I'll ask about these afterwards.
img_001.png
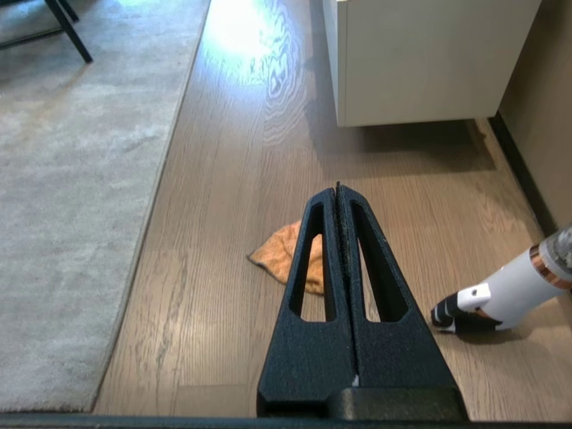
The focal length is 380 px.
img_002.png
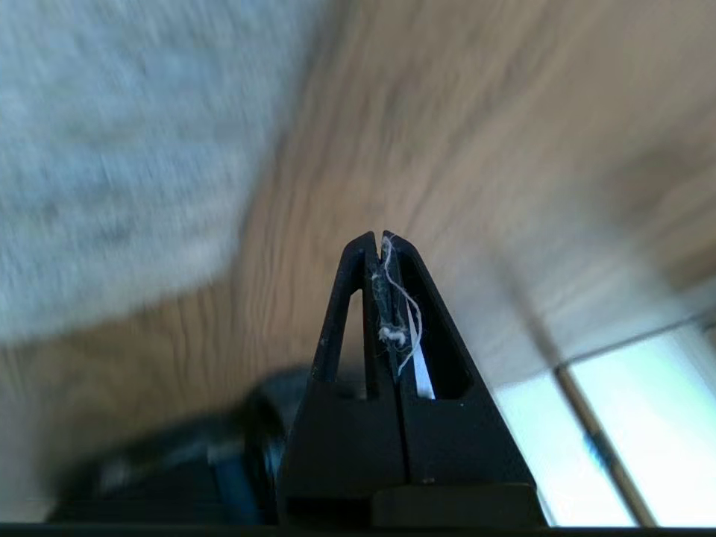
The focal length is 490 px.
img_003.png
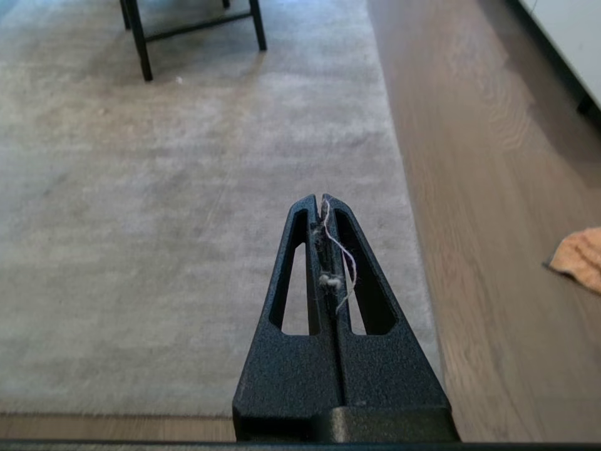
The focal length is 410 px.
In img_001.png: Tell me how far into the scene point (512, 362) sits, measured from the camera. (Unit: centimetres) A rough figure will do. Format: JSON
{"result_cm": 65}
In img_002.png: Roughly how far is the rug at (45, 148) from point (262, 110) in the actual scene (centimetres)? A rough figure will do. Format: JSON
{"result_cm": 7}
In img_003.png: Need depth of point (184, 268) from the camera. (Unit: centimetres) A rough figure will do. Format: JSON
{"result_cm": 85}
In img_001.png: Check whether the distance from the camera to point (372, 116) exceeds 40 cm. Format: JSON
{"result": true}
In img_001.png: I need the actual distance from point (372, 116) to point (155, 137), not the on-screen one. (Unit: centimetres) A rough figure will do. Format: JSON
{"result_cm": 62}
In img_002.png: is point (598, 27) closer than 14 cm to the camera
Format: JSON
{"result": false}
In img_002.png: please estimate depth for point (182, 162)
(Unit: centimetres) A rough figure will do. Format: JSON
{"result_cm": 17}
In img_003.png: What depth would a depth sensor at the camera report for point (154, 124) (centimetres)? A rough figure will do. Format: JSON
{"result_cm": 114}
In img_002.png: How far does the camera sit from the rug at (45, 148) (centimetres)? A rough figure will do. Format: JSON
{"result_cm": 15}
